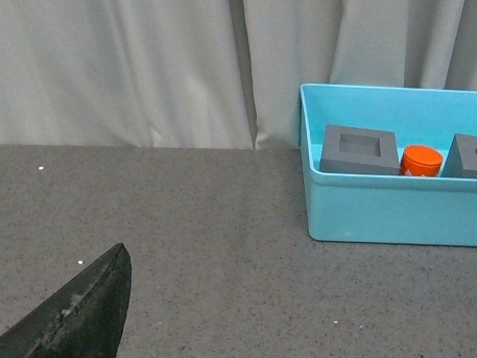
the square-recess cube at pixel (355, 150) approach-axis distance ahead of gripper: 15.0 inches
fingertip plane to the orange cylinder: 14.2 inches
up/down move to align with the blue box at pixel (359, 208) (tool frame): down 7.4 inches
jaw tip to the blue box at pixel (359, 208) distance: 14.4 inches
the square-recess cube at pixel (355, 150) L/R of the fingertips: right
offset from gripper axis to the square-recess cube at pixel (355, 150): right 4.2 inches; down 6.4 inches
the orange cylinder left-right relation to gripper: right
